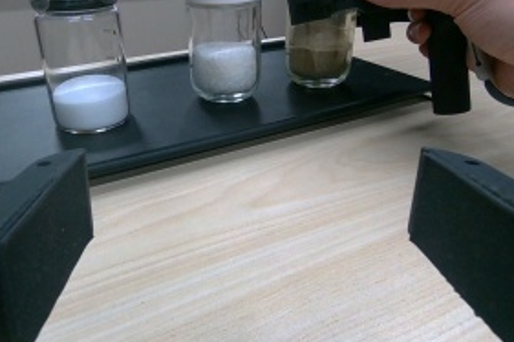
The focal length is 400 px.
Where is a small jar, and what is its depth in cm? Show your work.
Position in the image: (79, 24)
Edges: (43, 60), (120, 47)
Size in the image = sqrt((120 - 43)^2 + (60 - 47)^2) = 78 px
Actual size ≈ 5.2 cm
Depth = focal length * actual size / size in the image = 400 * 5.2 / 78 = 26.7 cm
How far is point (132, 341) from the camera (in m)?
0.148
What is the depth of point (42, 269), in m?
0.075
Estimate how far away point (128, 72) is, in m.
0.418
